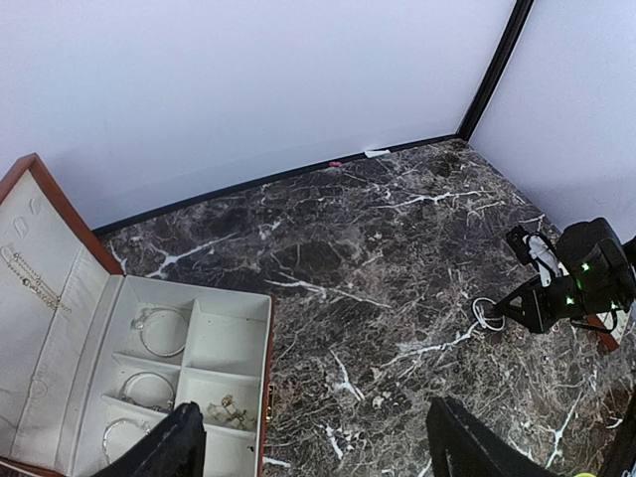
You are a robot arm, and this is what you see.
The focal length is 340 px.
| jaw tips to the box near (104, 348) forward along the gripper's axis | 15.3 cm. |
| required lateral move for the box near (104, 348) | Left. |
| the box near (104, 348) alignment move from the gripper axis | Left 20.6 cm; down 12.7 cm. |
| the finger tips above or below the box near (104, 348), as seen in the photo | Below. |
